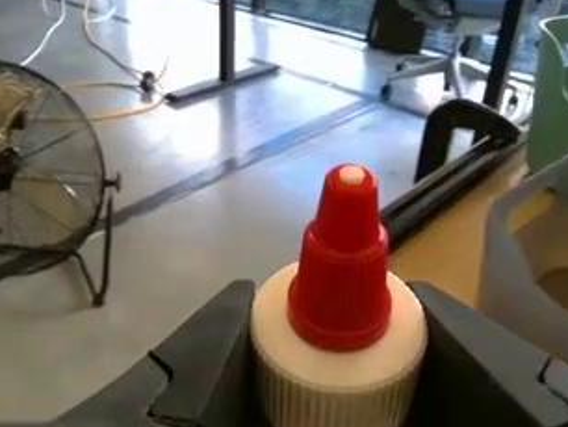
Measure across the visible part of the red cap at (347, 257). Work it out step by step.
True span ≈ 1.2 cm
Endpoints: (301, 257), (387, 257)
Span in the image = 387 - 301 = 86 px
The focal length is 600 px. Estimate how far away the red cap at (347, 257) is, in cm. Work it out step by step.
Depth = focal length * true span / span in the image = 600 * 1.2 / 86 = 8.4 cm
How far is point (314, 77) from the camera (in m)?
3.312
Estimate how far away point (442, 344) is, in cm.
8.3
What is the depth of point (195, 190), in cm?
216.0
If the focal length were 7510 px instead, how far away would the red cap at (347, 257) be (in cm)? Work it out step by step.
Depth = focal length * true span / span in the image = 7510 * 1.2 / 86 = 104.8 cm
